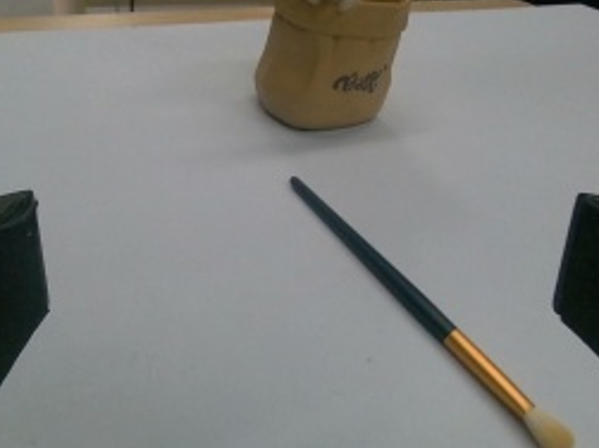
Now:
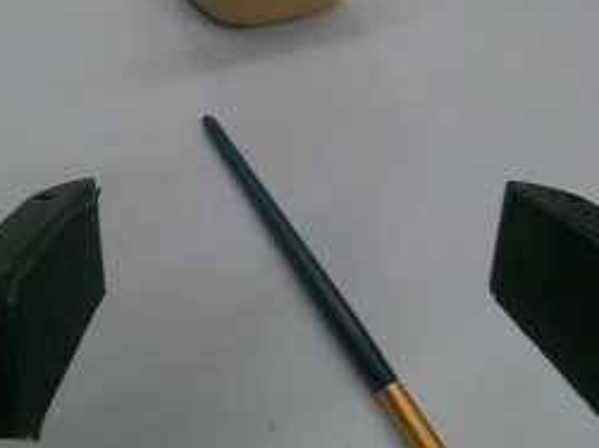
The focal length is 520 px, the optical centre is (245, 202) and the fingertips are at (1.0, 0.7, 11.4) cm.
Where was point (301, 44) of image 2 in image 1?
[352, 142]
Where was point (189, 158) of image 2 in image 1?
[282, 203]
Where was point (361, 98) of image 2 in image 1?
[403, 175]
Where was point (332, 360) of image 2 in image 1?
[404, 322]
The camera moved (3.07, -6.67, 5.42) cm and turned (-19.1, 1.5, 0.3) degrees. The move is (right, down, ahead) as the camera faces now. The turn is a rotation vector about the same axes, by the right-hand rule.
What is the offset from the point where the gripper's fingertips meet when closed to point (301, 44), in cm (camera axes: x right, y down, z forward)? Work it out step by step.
Match in image 1: (352, 142)
Lens distortion: small
With the camera's turn undone = (352, 142) rotated by (19.1, -1.5, -0.3) degrees = (347, -48)
Parallax in y = -48 - 44 = -92 px
Pixels from centre = -48 - 202 = -250 px
Depth = (focal length * move down - pixels from centre * move ahead) / parallax = (520 * (-6.67) - (-250) * 5.42) / (-92) = (-3468.4 - (-1355)) / (-92) = -2113.4 / (-92) = 23.0 cm
Right of the camera = (x - centre x) * depth / focal length = (301 - 245) * 23.0 / 520 = 2.5 cm
Down from the camera = (y - centre y) * depth / focal length = (44 - 202) * 23.0 / 520 = -7.0 cm
From the fingertips = (right, down, depth) - fingertips = (2.5, -7.0, 23.0) - (1.0, 0.7, 11.4) = (1.5, -7.7, 11.6) cm
If I closed now, would that point be between the fingertips? no
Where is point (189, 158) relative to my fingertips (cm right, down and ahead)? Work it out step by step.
Match in image 1: (282, 203)
Lens distortion: small
With the camera's turn undone = (282, 203) rotated by (19.1, -1.5, -0.3) degrees = (269, 23)
Parallax in y = 23 - 158 = -135 px
Pixels from centre = 23 - 202 = -179 px
Depth = (focal length * move down - pixels from centre * move ahead) / parallax = (520 * (-6.67) - (-179) * 5.42) / (-135) = (-3468.4 - (-970.18)) / (-135) = -2498.22 / (-135) = 18.5 cm
Right of the camera = (x - centre x) * depth / focal length = (189 - 245) * 18.5 / 520 = -2.0 cm
Down from the camera = (y - centre y) * depth / focal length = (158 - 202) * 18.5 / 520 = -1.6 cm
From the fingertips = (right, down, depth) - fingertips = (-2.0, -1.6, 18.5) - (1.0, 0.7, 11.4) = (-3.0, -2.3, 7.1) cm
If I closed now, would that point be between the fingertips? no
